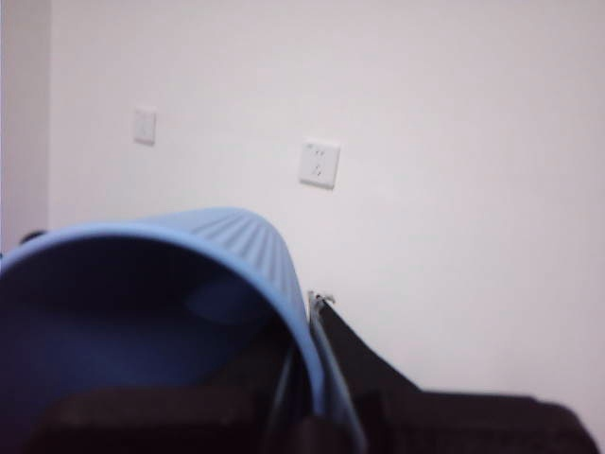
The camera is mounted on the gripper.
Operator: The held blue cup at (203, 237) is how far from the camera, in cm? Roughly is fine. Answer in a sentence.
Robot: The held blue cup at (203, 237) lies at roughly 9 centimetres from the camera.
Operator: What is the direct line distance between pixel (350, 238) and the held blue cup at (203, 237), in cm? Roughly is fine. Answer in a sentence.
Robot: distance from pixel (350, 238) to the held blue cup at (203, 237) is roughly 81 centimetres
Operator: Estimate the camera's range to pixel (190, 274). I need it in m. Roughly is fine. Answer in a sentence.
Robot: The distance from the camera to pixel (190, 274) is 0.20 metres.
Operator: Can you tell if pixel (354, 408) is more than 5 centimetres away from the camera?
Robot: Yes
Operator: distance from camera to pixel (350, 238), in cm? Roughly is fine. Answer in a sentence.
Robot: The z-distance from the camera to pixel (350, 238) is 89 centimetres.
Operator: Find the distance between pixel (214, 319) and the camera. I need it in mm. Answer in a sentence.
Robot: Pixel (214, 319) sits 202 millimetres from the camera.
